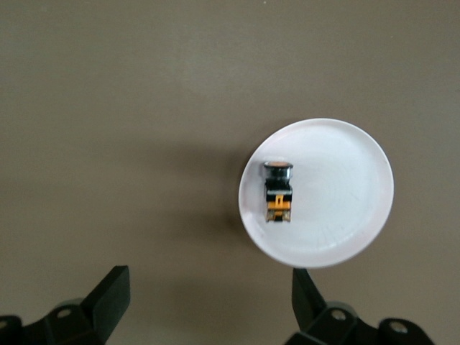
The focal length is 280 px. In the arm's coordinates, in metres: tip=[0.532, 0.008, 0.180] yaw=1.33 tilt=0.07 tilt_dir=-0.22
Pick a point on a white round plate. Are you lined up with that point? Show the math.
White round plate: at (341, 182)
Spot straight below the gripper: (221, 193)
Error right in the picture ≈ 0.146 m
Error up in the picture ≈ 0.012 m
Picture right, in the arm's axes = (cos(yaw), sin(yaw)) = (cos(1.33), sin(1.33)) = (0.238, 0.971)
Picture up, in the arm's axes = (-sin(yaw), cos(yaw)) = (-0.971, 0.238)
Move = error right * picture right + error up * picture up = 0.146 * (0.238, 0.971) + 0.012 * (-0.971, 0.238) = (0.023, 0.145) m
Target = tip + move = (0.532, 0.008) + (0.023, 0.145) = (0.555, 0.153) m
Length of the move = sqrt(0.023^2 + 0.145^2) = 0.147 m
Lined up (within 0.02 m)? 0.147 >= 0.02, so no
